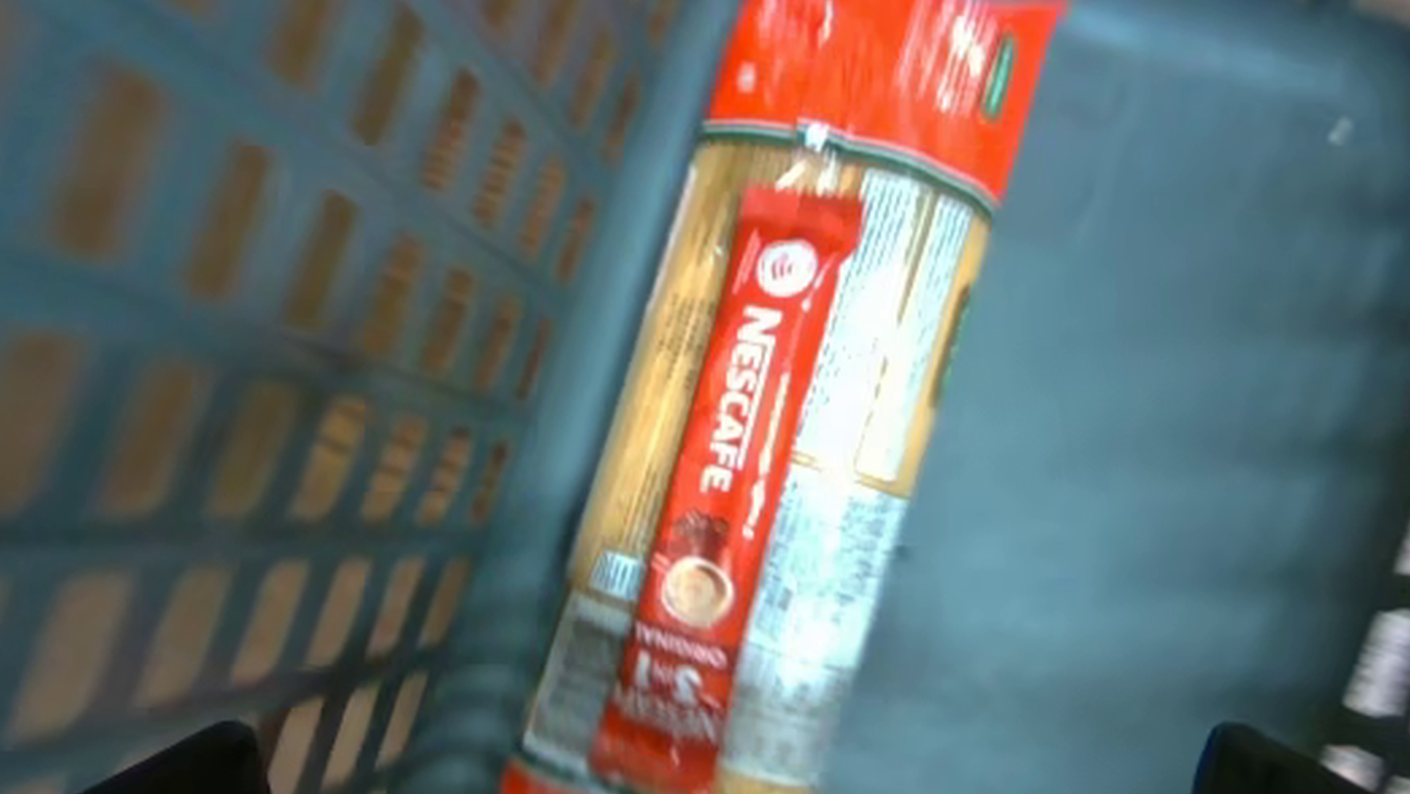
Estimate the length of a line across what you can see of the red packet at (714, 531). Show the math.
Actual size ≈ 15.7 cm
Opposite edges: (647, 787), (804, 195)
Size in pixels = √((804 - 647)² + (787 - 195)²) = 612 px
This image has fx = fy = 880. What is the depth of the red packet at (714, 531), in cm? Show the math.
Depth = focal length · actual size / size in pixels = 880 · 15.7 / 612 = 22.6 cm
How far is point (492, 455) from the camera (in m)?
0.24
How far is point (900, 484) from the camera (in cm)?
23.1
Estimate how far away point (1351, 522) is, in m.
0.23
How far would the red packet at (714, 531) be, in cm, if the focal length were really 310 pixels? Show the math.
Depth = focal length · actual size / size in pixels = 310 · 15.7 / 612 = 8.0 cm
